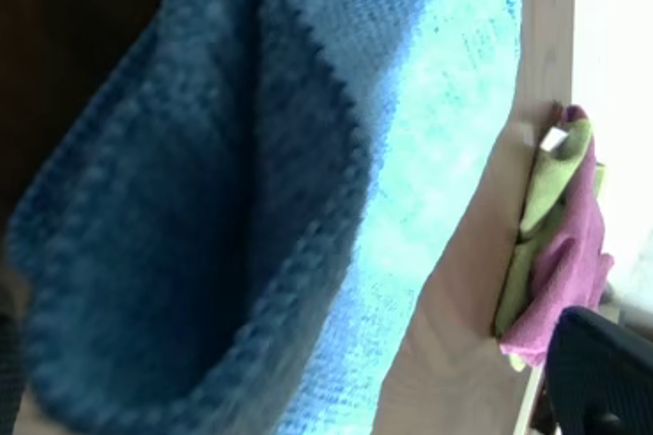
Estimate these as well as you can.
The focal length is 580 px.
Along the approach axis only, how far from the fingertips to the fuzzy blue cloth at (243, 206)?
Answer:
The fuzzy blue cloth at (243, 206) is 0.6cm ahead.
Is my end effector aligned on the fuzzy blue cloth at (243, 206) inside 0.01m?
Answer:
No
